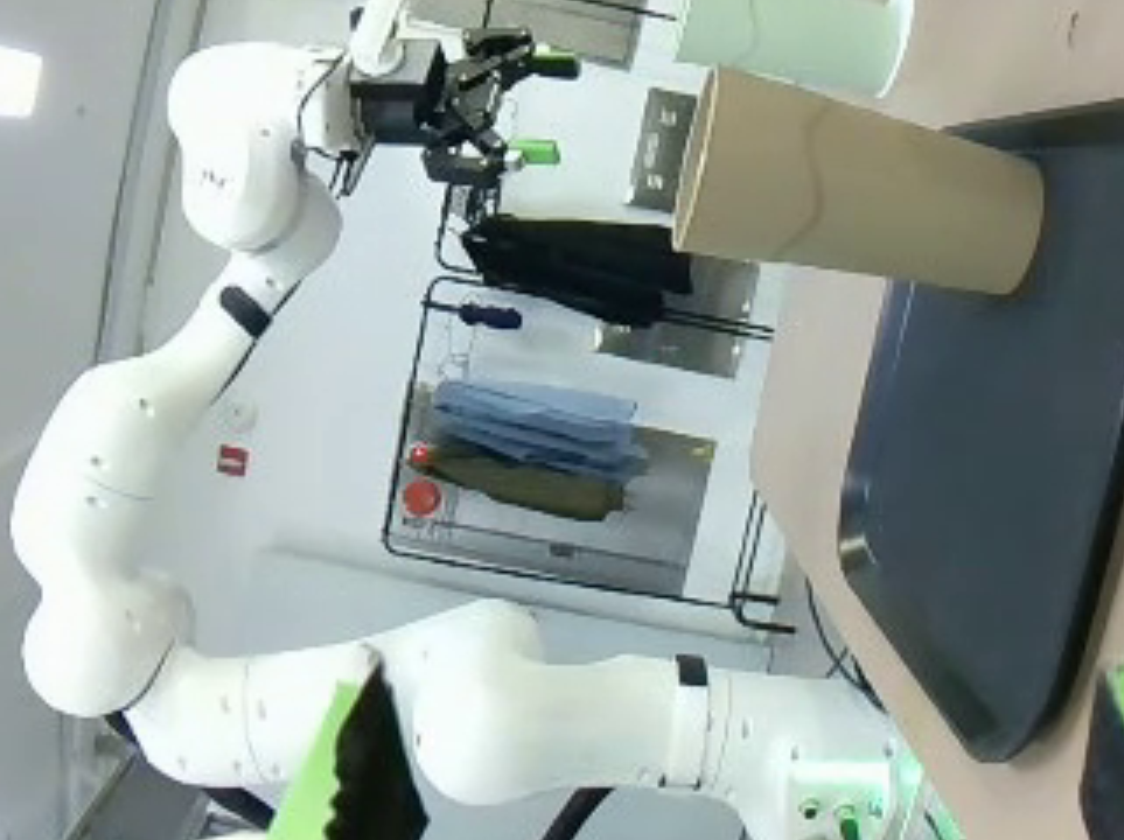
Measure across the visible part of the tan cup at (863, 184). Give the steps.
Real size ≈ 6.9 cm
Edge pixels: (847, 268), (878, 114)
Size in pixels = √((878 - 847)² + (268 - 114)²) = 157 px
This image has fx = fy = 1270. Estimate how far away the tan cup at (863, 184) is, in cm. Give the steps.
Depth = focal length × real size / size in pixels = 1270 × 6.9 / 157 = 55.8 cm
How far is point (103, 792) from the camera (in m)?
4.093
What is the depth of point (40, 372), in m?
3.397
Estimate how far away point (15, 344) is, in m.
3.169
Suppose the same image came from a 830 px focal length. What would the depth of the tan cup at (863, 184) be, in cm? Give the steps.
Depth = focal length × real size / size in pixels = 830 × 6.9 / 157 = 36.5 cm
